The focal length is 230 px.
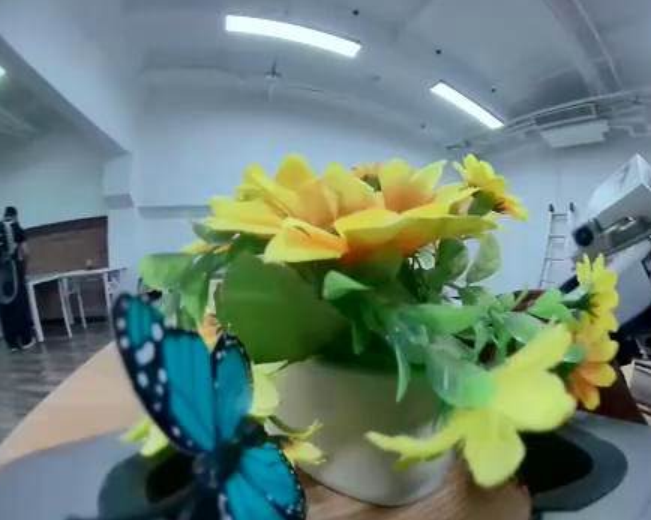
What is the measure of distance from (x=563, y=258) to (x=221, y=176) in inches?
197.43

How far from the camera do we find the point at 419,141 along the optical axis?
3.66m

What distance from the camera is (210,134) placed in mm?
2830

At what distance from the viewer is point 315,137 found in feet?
10.48

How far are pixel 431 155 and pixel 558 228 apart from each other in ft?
8.36

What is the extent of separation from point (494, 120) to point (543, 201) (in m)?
1.64

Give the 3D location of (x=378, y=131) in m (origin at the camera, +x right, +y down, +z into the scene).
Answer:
(0.760, -2.104, 3.430)

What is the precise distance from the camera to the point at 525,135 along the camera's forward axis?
2889 millimetres

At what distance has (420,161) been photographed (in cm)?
369.8

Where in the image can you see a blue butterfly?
(212,432)

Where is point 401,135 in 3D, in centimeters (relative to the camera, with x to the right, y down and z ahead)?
(117.4, -215.9, 354.9)

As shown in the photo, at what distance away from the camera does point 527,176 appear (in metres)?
2.91

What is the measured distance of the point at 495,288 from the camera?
339.2 centimetres

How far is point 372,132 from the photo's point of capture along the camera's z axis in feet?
11.18

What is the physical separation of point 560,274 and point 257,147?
477.6cm
